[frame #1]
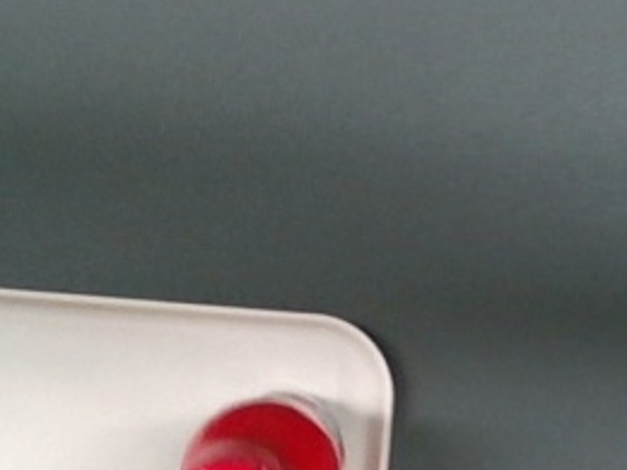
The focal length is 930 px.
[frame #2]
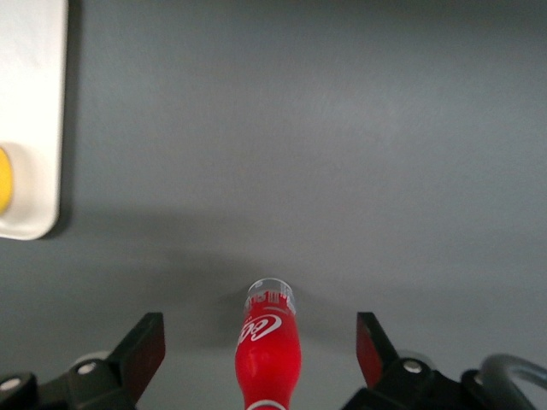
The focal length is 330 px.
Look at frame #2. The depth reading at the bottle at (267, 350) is 0.222 metres.
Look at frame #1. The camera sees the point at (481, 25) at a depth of 0.443 metres.
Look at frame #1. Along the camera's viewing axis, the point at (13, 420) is 0.418 metres out.
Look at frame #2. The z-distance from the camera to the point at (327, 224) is 0.331 metres.
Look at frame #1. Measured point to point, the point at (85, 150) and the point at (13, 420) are 0.123 metres apart.
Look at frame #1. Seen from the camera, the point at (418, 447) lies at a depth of 0.411 metres.
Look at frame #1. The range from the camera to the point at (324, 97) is 0.439 metres.
